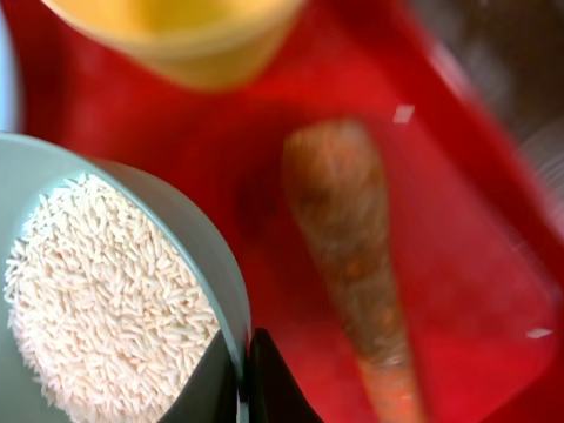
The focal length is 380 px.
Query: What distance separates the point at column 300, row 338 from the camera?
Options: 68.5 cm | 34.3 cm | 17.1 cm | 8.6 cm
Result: 17.1 cm
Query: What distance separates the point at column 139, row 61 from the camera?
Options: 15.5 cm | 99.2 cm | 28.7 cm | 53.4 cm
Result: 15.5 cm
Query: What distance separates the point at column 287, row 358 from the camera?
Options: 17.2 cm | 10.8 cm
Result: 17.2 cm
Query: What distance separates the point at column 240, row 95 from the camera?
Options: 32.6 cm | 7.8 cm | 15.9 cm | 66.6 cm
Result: 15.9 cm
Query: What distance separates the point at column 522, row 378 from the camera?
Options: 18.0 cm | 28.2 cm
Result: 18.0 cm
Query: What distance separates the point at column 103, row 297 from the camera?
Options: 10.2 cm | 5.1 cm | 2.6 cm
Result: 10.2 cm
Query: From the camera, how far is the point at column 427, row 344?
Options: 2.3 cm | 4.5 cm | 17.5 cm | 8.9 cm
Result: 17.5 cm
